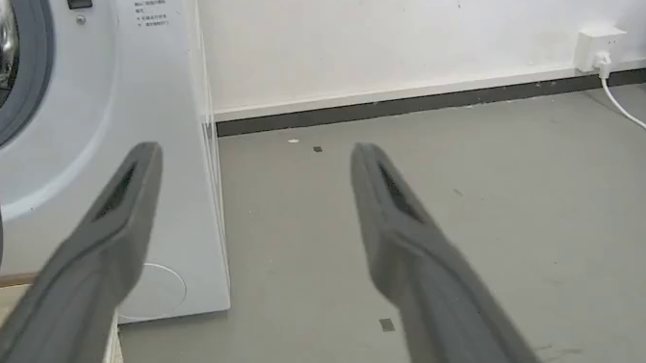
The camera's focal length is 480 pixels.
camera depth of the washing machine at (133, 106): 46.7 centimetres.
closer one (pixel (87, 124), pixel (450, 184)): Pixel (87, 124).
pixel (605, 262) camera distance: 81.5 centimetres.
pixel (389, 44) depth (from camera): 106.5 centimetres.
